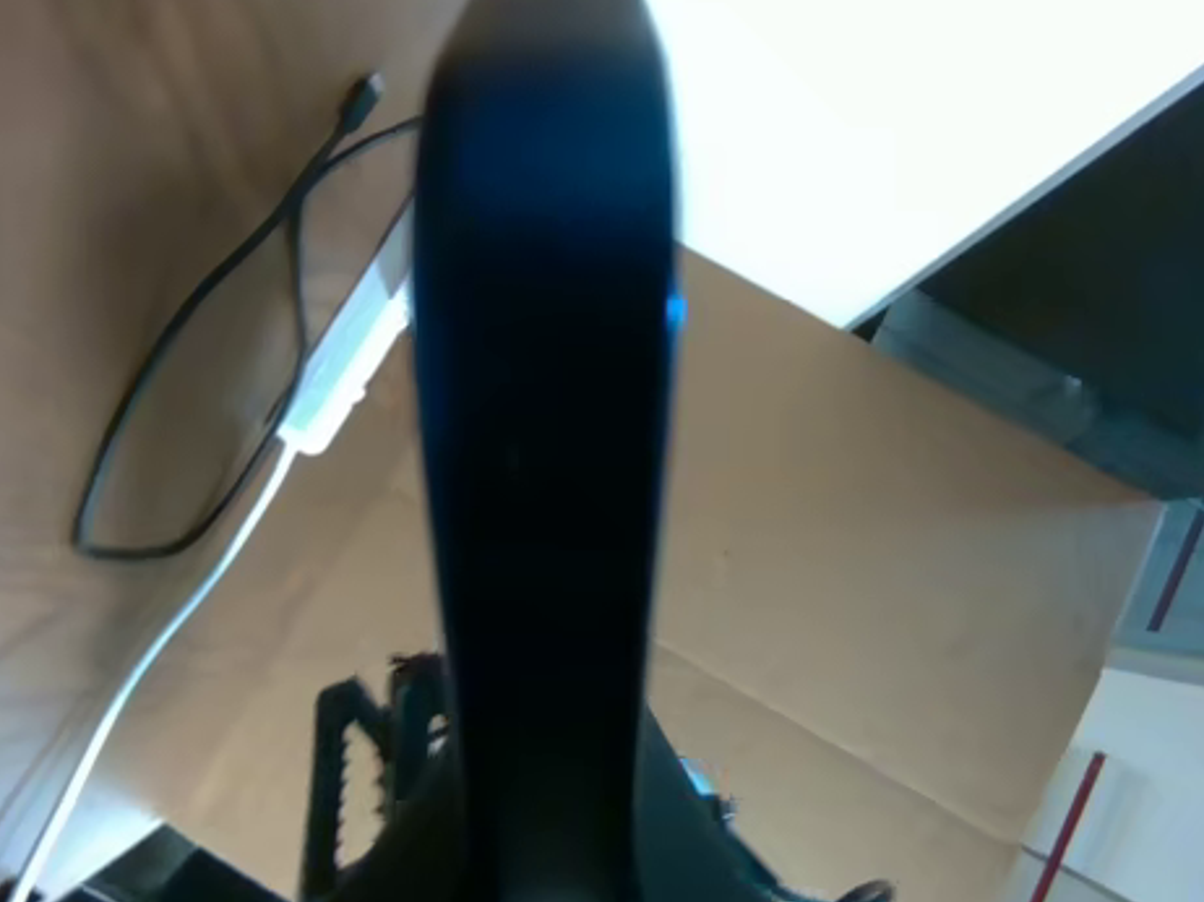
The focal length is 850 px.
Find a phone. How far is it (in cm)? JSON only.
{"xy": [538, 358], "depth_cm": 4.5}
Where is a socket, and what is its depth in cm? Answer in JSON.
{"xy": [350, 371], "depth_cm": 51.7}
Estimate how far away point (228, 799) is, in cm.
88.9
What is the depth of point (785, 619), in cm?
93.3
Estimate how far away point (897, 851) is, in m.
0.90
